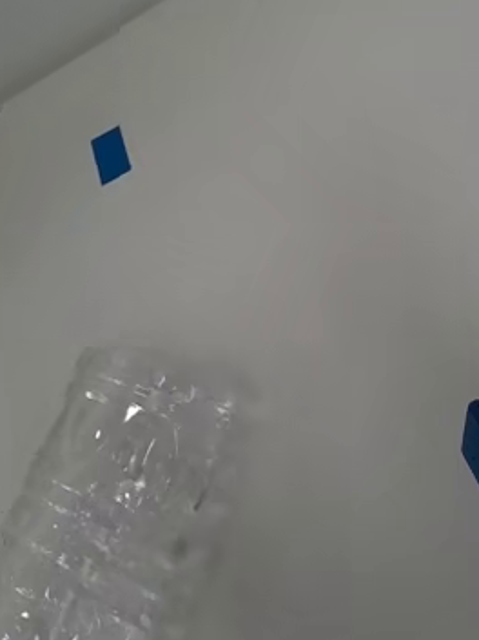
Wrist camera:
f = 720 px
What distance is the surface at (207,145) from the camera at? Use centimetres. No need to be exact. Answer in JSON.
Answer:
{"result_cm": 35}
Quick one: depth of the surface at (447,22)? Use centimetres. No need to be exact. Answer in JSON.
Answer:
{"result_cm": 33}
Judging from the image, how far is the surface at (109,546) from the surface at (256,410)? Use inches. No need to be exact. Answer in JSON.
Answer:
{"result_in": 3}
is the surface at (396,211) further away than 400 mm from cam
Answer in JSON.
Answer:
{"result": false}
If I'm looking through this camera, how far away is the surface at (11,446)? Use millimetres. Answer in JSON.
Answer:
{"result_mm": 318}
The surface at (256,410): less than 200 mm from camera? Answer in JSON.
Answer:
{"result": false}
